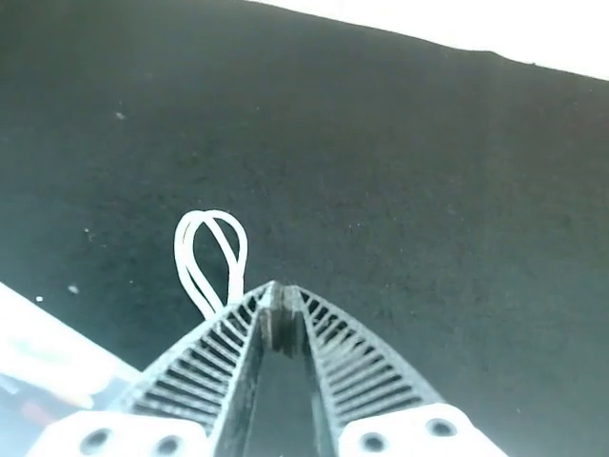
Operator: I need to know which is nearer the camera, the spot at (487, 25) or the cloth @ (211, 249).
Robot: the cloth @ (211, 249)
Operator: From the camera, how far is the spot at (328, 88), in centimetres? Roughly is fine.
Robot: 39 centimeters
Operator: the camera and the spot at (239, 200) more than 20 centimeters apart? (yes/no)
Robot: yes
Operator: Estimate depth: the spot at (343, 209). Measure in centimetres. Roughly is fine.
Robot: 32 centimeters
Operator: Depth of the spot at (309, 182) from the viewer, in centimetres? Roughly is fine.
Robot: 34 centimeters
